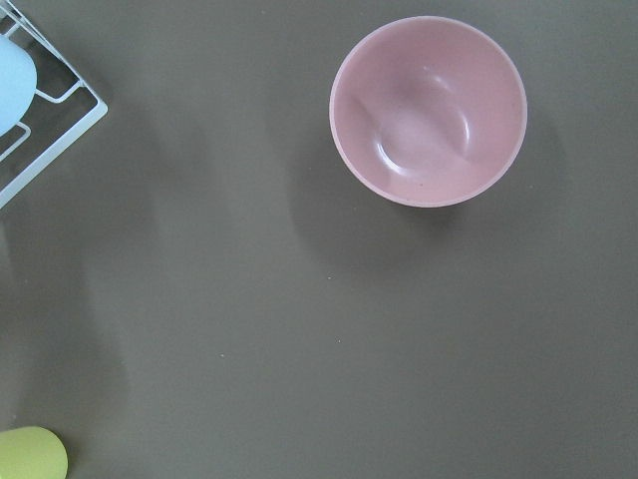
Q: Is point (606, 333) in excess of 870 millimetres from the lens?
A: nope
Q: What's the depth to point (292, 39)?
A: That's 388 millimetres.
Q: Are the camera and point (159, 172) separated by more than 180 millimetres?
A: yep
